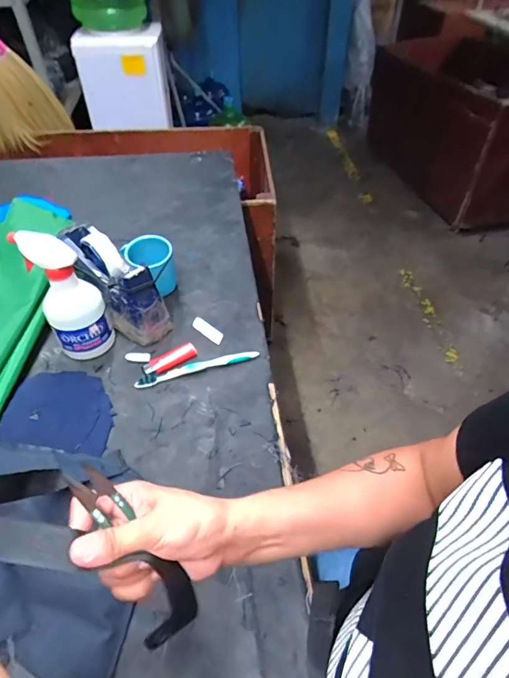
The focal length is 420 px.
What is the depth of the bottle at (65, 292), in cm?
57.4
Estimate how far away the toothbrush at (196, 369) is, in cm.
60.4
